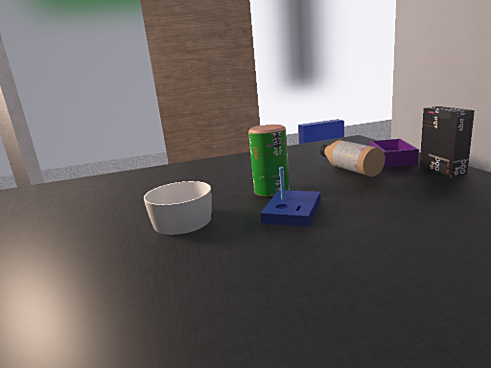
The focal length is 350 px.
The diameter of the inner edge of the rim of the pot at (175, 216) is 10.1 cm.
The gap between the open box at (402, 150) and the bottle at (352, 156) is 3.0 cm.
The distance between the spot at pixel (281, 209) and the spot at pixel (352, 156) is 23.9 cm.
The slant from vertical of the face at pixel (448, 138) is 0 deg.
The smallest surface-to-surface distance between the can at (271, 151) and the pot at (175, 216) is 9.6 cm.
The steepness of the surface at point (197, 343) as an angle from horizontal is 0 deg.
